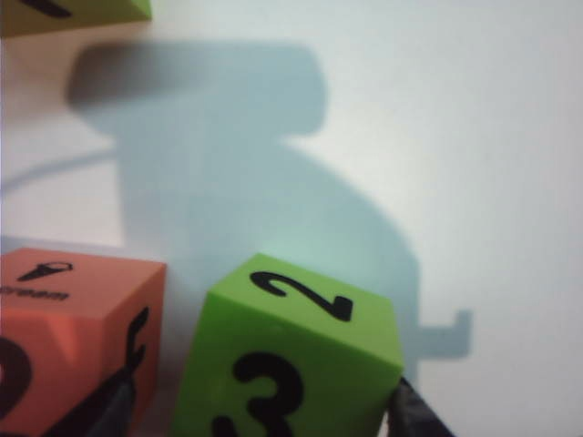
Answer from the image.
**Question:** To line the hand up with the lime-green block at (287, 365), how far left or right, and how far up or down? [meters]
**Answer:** 0.006 m right, 0.003 m up

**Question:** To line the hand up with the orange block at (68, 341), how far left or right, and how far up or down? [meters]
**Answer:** 0.043 m left, 0.009 m up

